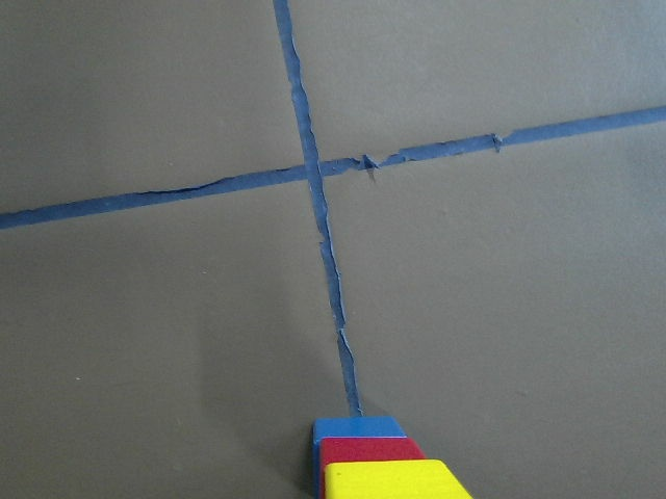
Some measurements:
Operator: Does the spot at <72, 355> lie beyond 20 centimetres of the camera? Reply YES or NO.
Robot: YES
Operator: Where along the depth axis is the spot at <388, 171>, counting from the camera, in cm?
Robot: 32.2
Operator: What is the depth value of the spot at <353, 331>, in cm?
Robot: 30.9
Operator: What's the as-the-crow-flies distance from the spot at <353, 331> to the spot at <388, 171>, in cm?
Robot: 10.8
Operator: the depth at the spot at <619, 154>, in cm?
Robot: 32.9
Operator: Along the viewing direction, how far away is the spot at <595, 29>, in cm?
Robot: 33.9
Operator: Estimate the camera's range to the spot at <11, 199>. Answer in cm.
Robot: 31.0
